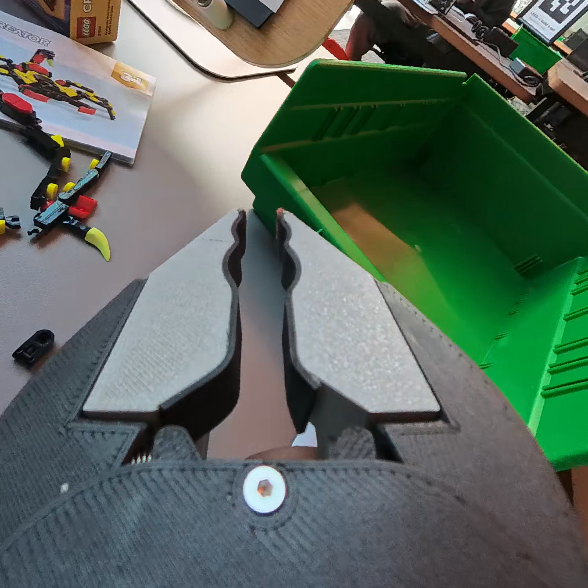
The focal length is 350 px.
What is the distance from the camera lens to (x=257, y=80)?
1.098ft

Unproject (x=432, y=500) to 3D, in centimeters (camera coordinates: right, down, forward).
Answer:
(1.9, 2.8, 5.5)

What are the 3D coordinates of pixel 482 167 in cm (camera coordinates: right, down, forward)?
(19.6, -13.8, 37.7)

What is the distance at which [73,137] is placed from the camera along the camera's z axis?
7.34 inches

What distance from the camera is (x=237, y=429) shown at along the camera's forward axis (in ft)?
0.553

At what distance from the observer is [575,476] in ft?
0.794

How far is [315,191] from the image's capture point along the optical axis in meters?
0.284

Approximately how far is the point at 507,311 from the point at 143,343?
1.142 feet

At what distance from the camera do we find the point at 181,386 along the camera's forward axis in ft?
0.225

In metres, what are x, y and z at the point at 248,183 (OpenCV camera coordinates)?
(-0.029, -0.070, 0.209)

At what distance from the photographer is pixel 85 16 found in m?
0.215

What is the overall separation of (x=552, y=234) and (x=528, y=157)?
0.263 ft

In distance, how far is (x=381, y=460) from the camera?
6.8 centimetres

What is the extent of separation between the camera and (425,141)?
1.289ft
